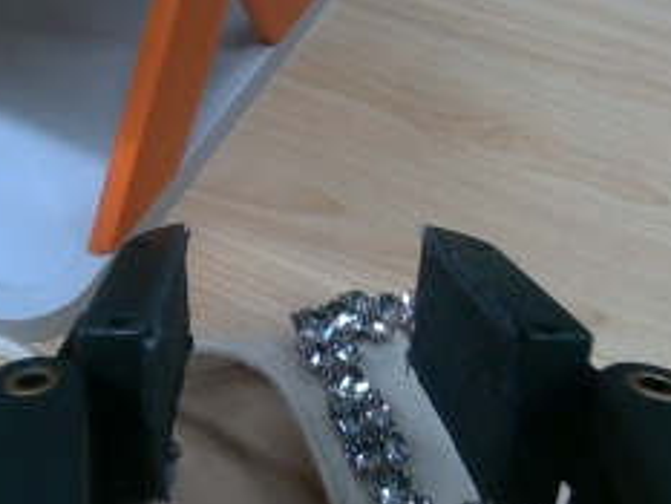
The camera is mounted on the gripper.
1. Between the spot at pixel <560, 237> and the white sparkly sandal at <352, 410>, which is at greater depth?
That's the spot at pixel <560, 237>.
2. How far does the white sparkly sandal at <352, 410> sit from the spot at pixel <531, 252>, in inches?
That's roughly 4.3 inches.
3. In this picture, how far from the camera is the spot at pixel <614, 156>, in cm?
The spot at pixel <614, 156> sits about 23.7 centimeters away.
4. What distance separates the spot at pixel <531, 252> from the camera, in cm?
Around 20.7 centimeters.
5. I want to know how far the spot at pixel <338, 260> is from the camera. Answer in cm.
19.3 centimeters.
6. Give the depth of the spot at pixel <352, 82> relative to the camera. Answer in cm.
Roughly 24.1 centimeters from the viewpoint.
